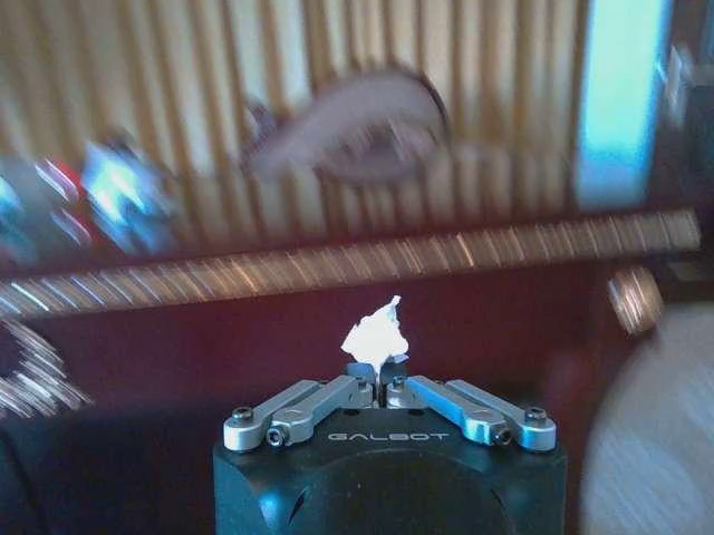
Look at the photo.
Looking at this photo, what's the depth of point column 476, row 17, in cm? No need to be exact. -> Roughly 230 centimeters.
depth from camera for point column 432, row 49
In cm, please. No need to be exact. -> Close to 233 centimeters.
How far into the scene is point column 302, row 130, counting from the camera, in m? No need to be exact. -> Depth: 1.83 meters.
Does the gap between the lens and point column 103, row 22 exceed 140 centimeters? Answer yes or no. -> Yes.
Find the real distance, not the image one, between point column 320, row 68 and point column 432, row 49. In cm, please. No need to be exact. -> About 61 centimeters apart.
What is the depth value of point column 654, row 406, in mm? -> Close to 1301 millimeters.
